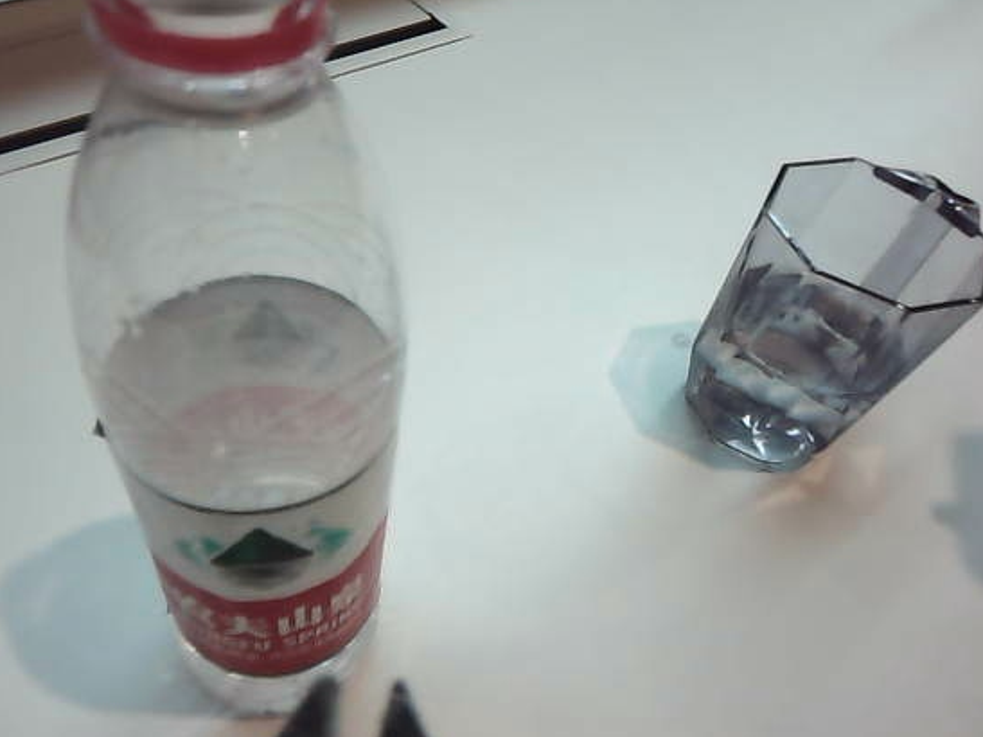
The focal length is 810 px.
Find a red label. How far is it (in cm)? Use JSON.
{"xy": [252, 637], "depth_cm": 20.5}
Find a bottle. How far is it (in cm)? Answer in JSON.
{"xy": [223, 324], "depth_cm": 13.4}
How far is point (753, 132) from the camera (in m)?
0.500
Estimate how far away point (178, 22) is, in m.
0.102
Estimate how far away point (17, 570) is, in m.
0.277
